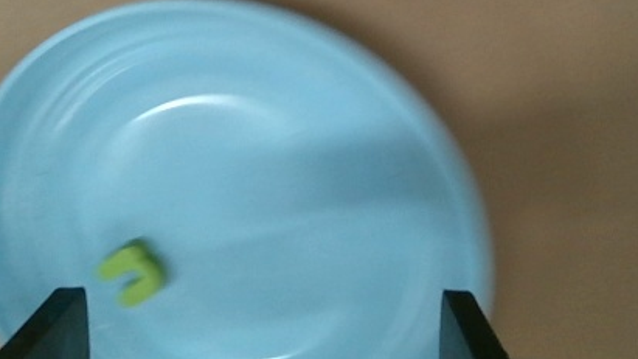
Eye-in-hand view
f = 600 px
forward gap from the gripper tips along the gripper's pointing direction to the blue plate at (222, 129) (m) = 0.068
required lateral move for the blue plate = left
vertical aim offset for the blue plate, gripper frame (m) = 0.044 up
